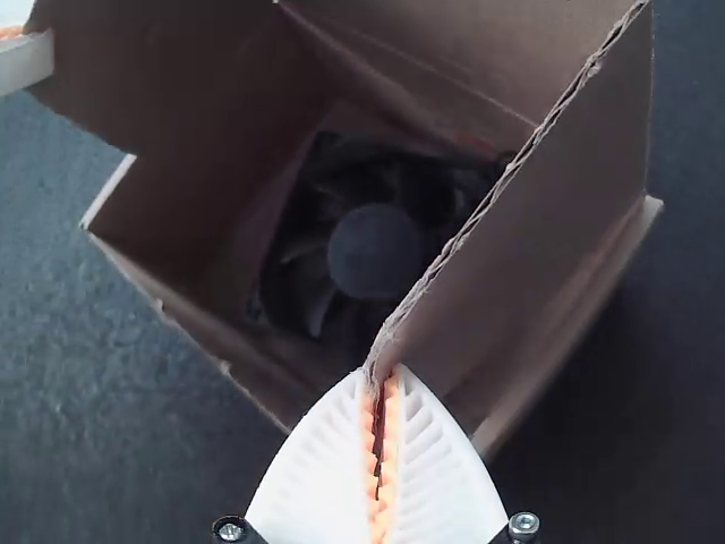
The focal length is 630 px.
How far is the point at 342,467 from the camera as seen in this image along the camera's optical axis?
0.119m

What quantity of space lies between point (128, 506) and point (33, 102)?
31.4 centimetres

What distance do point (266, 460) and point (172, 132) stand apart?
15.2 cm

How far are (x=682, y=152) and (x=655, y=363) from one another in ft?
0.355

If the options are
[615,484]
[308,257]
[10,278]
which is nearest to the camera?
[615,484]

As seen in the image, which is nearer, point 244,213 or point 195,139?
point 195,139

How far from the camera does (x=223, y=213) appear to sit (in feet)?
0.988

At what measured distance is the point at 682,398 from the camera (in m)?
0.235

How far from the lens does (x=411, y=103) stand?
270 millimetres

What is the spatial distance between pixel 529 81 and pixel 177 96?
0.141 m

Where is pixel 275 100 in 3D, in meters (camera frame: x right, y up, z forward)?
(-0.045, 0.088, 0.281)

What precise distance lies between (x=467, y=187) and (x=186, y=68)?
130mm

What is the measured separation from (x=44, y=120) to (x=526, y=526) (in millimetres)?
425

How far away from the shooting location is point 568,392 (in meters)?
0.249

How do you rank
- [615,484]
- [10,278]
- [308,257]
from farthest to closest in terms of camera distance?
[10,278], [308,257], [615,484]

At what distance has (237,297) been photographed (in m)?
0.303

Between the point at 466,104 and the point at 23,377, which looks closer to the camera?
the point at 466,104

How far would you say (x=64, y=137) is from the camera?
1.219 ft

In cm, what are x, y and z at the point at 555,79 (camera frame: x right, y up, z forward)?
(6.4, 7.2, 19.8)

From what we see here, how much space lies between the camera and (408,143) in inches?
11.51

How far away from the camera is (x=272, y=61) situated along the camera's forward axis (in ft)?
0.865

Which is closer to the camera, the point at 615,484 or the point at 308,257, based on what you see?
the point at 615,484

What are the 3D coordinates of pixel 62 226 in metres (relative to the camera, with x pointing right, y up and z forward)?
(-0.193, 0.037, 0.346)
